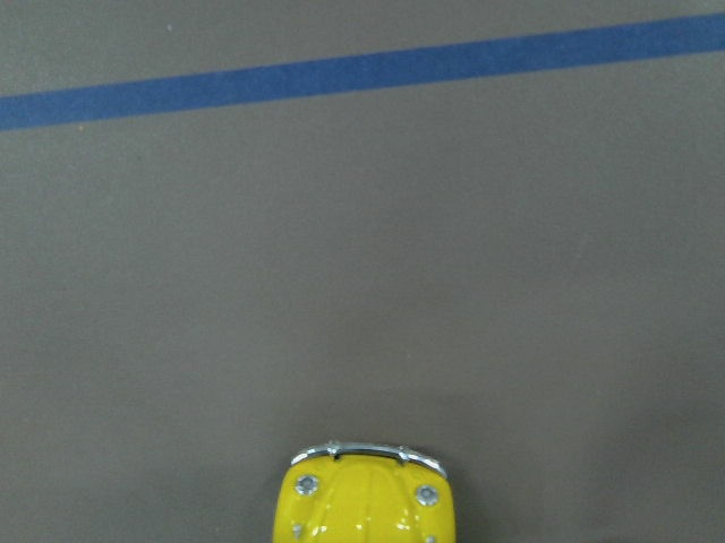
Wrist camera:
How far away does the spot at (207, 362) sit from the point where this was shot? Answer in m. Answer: Around 0.155 m
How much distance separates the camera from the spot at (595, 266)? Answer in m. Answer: Around 0.150 m
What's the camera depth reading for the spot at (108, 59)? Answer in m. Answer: Around 0.152 m
